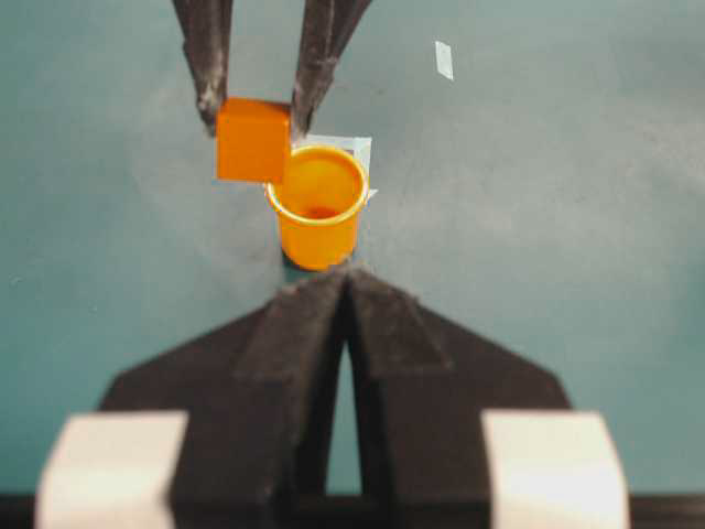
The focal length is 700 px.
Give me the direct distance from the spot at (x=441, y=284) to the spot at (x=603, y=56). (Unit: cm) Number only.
27.7
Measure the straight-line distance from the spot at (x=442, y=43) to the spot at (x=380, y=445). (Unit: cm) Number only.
55.4
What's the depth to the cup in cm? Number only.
44.5
